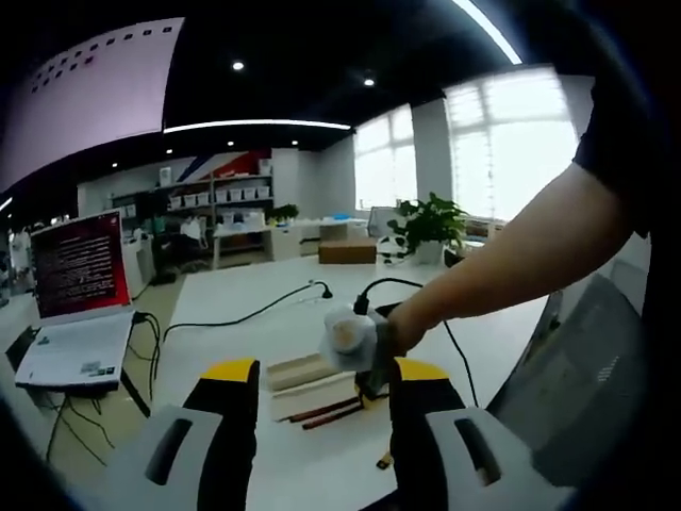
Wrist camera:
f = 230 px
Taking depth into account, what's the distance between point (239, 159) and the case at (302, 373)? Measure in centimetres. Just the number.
610.9
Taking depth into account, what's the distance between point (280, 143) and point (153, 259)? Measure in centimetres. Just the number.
433.5
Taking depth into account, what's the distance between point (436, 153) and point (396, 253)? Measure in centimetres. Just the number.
226.2
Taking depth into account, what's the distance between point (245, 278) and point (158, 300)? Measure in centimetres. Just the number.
282.2
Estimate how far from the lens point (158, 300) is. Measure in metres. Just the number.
2.600
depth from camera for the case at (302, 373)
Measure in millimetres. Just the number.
379
